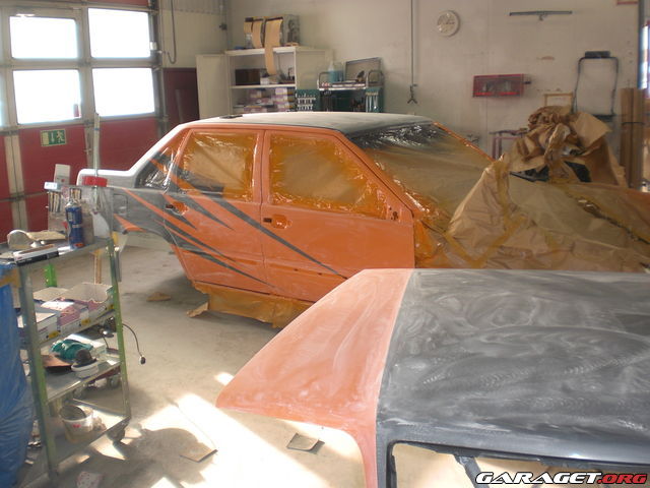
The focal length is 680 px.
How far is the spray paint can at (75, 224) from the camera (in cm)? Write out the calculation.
Edges: (73, 201), (76, 248)
Physical span ≈ 20.0 cm
Apparent span = sqrt((76 - 73)^2 + (248 - 201)^2) = 47 px
Depth = focal length * physical span / apparent span = 680 * 20.0 / 47 = 289.4 cm
